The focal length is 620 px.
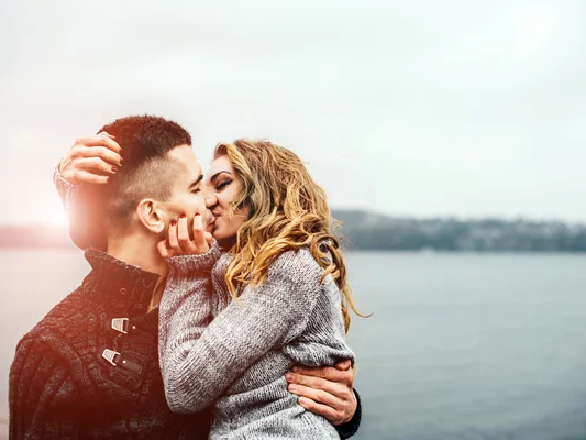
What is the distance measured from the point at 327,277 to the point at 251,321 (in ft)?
1.34

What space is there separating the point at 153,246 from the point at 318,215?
32.5 inches

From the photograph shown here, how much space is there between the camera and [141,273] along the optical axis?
2468 mm

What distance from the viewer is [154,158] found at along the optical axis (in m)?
2.57

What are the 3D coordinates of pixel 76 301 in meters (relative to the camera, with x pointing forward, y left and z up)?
(2.44, 0.85, -0.32)

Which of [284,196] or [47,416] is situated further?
[284,196]

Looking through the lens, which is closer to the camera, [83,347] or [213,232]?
[83,347]

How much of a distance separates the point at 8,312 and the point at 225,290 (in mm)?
36484

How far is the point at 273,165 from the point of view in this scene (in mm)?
3031

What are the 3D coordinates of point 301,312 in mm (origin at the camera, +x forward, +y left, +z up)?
(2455, -35, -369)

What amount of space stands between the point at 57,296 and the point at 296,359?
136ft

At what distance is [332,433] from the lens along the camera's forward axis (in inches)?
101

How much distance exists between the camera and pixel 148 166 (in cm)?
255

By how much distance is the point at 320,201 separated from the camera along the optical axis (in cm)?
312

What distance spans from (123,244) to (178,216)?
25cm

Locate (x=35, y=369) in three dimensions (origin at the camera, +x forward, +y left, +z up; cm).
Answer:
(227, 94, -54)

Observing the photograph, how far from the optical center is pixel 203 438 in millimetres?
2639

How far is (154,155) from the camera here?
257 cm

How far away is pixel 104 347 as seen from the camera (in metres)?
2.38

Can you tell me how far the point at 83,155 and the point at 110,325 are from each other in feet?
2.20

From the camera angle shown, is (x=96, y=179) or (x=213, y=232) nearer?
(x=96, y=179)
